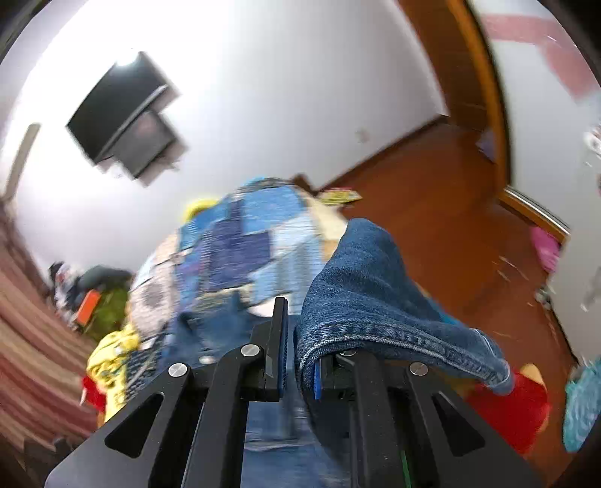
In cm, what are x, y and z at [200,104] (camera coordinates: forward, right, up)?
(112.2, -56.2, 87.7)

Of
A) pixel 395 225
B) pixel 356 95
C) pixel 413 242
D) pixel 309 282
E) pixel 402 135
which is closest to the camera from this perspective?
pixel 309 282

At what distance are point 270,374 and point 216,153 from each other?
4.913ft

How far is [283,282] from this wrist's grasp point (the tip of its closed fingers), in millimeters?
333

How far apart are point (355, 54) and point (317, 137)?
0.699m

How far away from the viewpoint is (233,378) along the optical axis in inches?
2.41

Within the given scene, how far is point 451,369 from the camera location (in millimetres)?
80

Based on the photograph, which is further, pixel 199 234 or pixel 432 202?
pixel 432 202

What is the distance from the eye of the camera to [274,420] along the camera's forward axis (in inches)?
9.59

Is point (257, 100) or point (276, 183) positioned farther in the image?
point (257, 100)

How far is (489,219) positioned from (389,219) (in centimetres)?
53.5

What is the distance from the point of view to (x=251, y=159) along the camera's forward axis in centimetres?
141.5

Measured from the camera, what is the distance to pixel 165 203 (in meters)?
1.405

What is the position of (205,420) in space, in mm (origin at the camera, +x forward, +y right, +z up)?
(44, -22, -43)

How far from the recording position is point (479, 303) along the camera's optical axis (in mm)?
607

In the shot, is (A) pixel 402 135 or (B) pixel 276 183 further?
(A) pixel 402 135

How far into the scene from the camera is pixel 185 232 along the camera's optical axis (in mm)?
835

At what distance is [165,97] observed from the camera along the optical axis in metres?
1.025

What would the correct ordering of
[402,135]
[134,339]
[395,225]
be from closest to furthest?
[134,339] < [395,225] < [402,135]

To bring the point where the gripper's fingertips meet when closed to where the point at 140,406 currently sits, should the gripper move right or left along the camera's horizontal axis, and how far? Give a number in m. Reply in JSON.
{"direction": "left", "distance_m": 0.045}

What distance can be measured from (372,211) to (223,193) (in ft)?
3.156

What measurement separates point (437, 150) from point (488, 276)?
105.6cm

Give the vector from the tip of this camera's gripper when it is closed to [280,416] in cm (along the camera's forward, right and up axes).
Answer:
(11.5, -1.8, -18.2)

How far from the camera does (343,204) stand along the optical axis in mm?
1392

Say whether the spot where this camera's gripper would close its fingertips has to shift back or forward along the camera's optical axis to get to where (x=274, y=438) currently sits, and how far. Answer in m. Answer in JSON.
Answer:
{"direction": "forward", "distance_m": 0.095}

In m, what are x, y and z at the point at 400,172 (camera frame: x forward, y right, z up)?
(1.347, 0.706, 0.500)

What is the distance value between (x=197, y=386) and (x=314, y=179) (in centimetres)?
164.1
